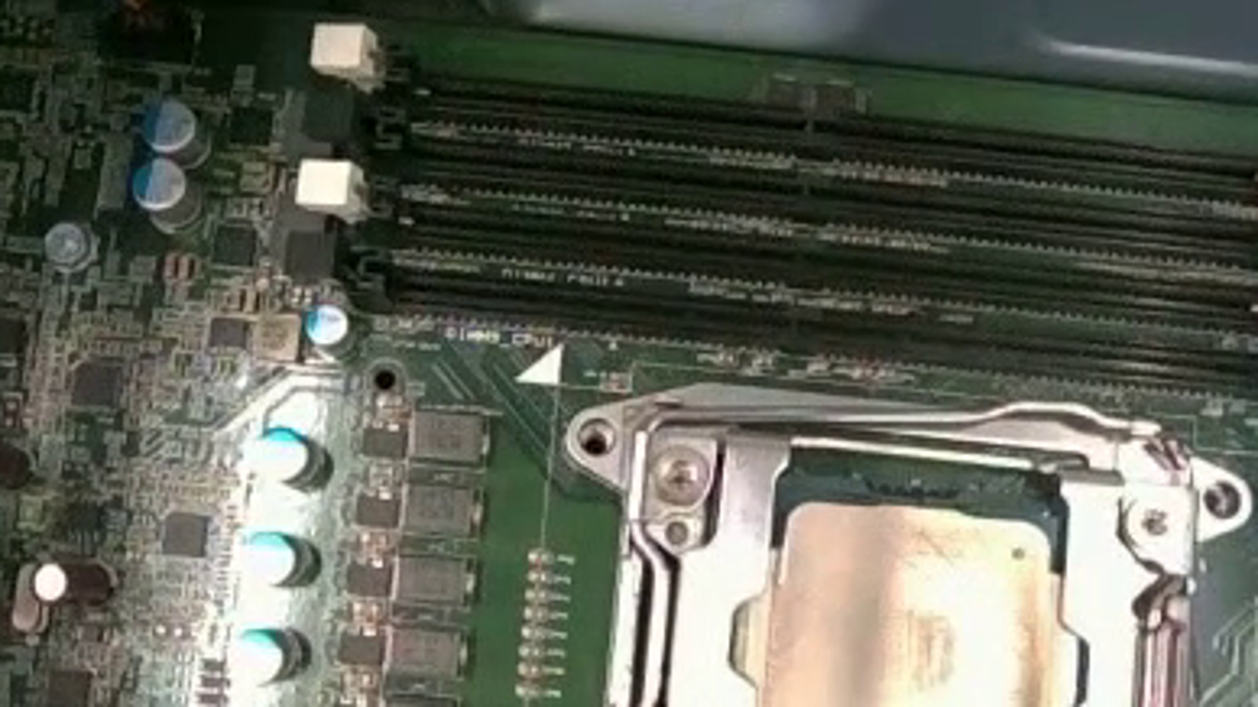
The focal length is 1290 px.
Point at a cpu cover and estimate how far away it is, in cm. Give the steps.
Pixel: (685, 653)
Opposite edges: (610, 647), (1186, 679)
Size in pixels = sqrt((1186 - 610)^2 + (679 - 647)^2) = 577 px
True size ≈ 8.2 cm
Distance from the camera = focal length * true size / size in pixels = 1290 * 8.2 / 577 = 18.3 cm
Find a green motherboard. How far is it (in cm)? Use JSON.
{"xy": [72, 423], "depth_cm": 19.0}
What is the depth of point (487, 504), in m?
0.19
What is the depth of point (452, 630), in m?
0.18
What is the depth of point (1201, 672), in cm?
19.0
